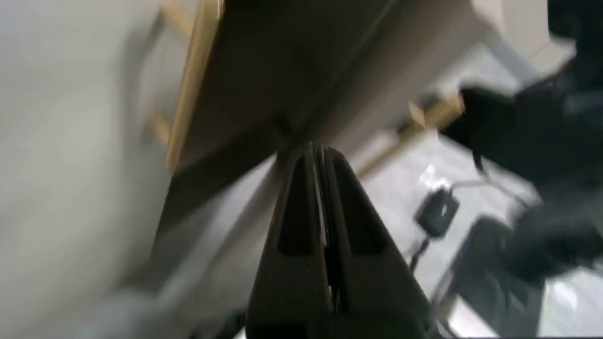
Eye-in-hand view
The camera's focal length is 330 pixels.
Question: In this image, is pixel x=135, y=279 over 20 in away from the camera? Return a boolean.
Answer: True

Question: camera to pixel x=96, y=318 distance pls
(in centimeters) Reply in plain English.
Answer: Relative to the camera, pixel x=96, y=318 sits at a depth of 61.6 cm.

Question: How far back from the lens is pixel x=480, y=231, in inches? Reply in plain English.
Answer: The distance between the lens and pixel x=480, y=231 is 21.5 in.

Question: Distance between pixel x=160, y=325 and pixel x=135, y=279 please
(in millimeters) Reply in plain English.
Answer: The real-world distance between pixel x=160, y=325 and pixel x=135, y=279 is approximately 109 mm.

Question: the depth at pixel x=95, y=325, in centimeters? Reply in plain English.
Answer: Along the camera's viewing axis, pixel x=95, y=325 is 61.0 cm out.

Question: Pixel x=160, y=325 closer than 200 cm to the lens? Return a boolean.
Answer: True

